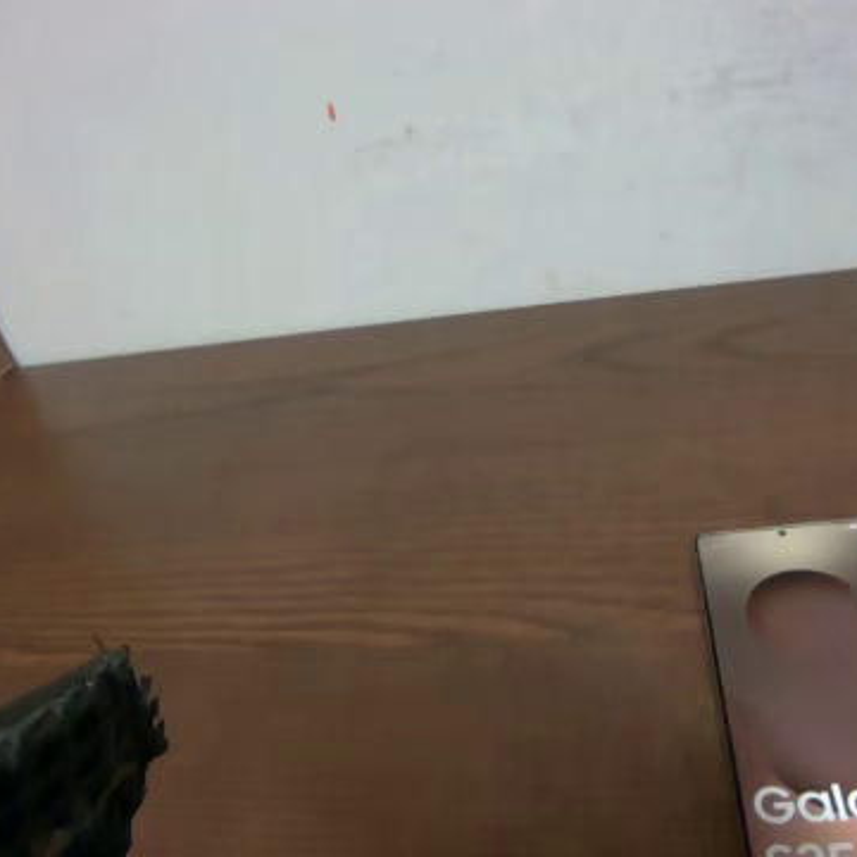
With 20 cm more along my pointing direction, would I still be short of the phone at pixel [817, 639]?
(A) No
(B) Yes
(A) No
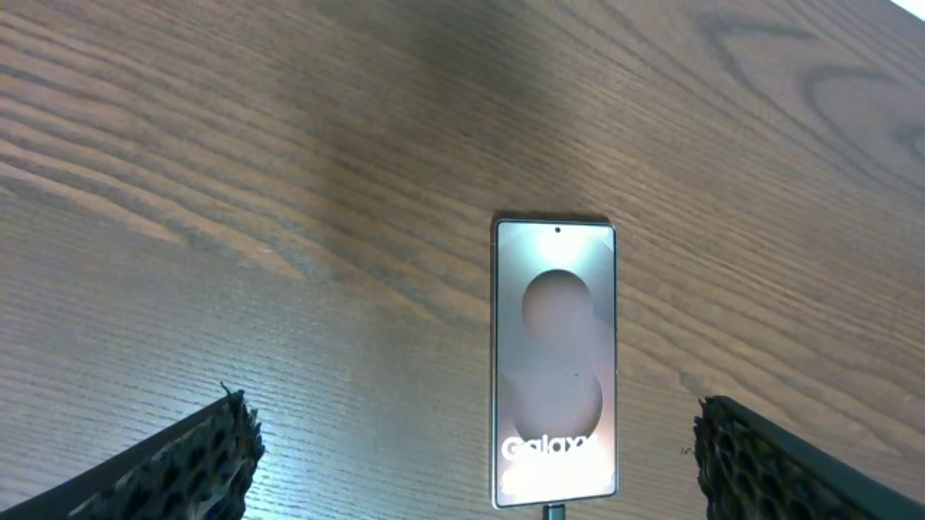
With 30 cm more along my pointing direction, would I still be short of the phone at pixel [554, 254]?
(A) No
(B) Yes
(A) No
